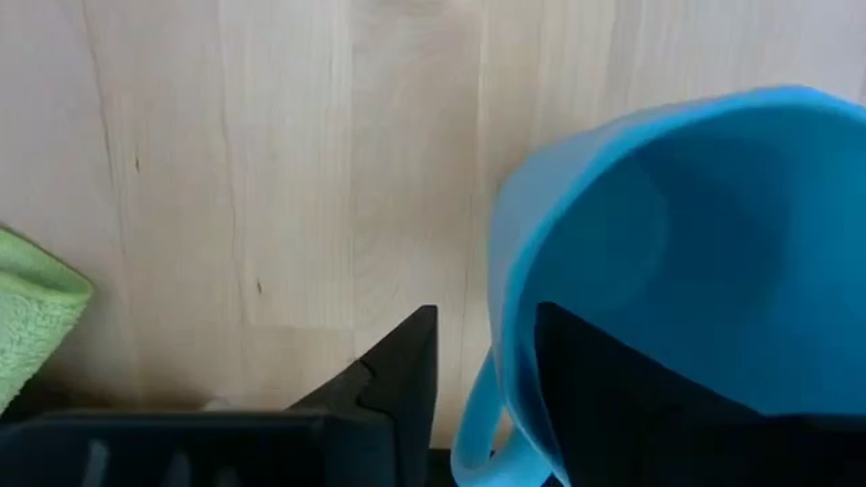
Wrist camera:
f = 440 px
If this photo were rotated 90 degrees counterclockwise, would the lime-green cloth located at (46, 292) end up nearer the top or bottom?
bottom

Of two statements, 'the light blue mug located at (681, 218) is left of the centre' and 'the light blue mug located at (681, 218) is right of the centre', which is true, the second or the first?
the second

